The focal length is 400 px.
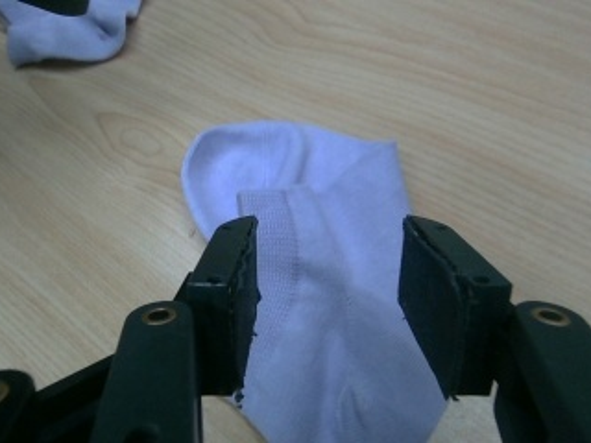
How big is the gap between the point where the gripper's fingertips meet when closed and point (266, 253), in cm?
3.1

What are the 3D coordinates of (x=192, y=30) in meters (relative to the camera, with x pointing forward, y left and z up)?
(0.231, 0.059, 0.111)

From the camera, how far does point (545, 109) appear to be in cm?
18.5

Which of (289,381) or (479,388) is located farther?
(289,381)

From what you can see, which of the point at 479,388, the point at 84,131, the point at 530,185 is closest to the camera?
the point at 479,388

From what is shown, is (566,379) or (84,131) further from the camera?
(84,131)

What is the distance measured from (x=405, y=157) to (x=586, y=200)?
73mm

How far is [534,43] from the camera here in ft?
0.685

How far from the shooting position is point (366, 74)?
0.204 metres

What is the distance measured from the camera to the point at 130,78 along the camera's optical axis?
8.35 inches

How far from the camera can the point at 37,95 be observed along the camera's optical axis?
21.0 cm

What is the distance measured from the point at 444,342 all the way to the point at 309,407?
0.190 feet

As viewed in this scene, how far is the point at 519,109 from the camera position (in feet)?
0.609

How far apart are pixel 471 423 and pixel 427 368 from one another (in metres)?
0.019

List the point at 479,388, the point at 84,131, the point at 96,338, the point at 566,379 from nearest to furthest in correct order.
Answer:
the point at 566,379 → the point at 479,388 → the point at 96,338 → the point at 84,131

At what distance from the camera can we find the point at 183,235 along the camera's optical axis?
6.35 inches

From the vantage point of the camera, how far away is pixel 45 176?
0.181 metres

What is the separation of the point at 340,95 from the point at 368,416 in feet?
0.471

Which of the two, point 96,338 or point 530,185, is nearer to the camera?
point 96,338

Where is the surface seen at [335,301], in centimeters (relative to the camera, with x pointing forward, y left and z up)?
(13.5, -1.3, -2.7)

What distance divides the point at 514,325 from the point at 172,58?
214 millimetres

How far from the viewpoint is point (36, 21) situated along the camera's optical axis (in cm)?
22.7

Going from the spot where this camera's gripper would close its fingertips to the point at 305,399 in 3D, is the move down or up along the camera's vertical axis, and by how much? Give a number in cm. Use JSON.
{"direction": "down", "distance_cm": 4.5}

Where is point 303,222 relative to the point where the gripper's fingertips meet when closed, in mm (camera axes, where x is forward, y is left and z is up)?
(34, 6, 8)

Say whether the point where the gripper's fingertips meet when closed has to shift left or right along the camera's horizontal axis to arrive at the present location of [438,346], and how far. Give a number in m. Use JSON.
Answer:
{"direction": "right", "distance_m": 0.020}

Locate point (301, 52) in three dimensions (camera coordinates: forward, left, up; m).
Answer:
(0.215, -0.003, 0.091)

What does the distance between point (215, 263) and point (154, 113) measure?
5.67 inches
